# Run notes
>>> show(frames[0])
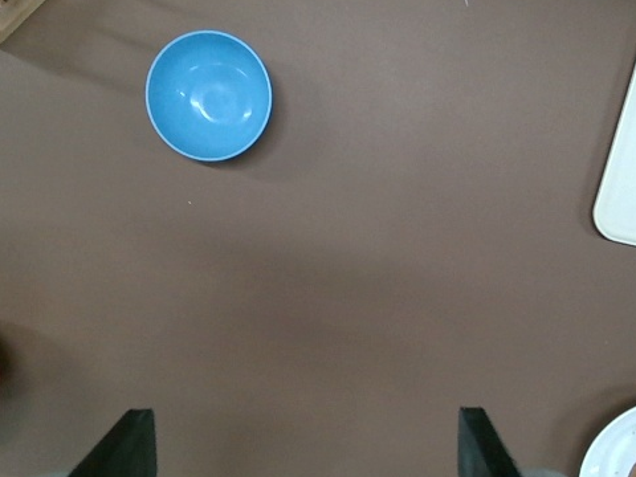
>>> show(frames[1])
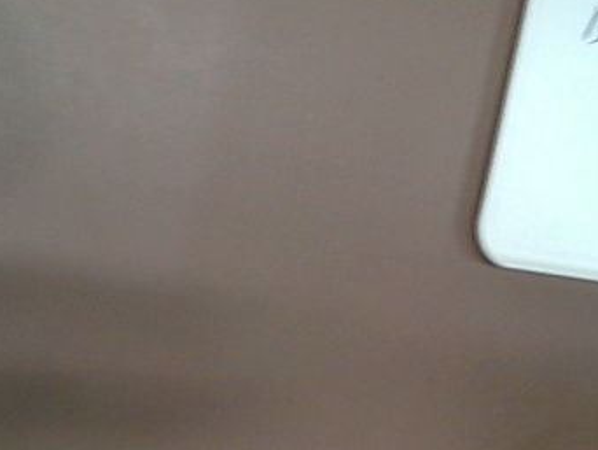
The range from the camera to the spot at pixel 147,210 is 446 millimeters.
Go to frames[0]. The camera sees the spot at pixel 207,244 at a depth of 618 millimeters.
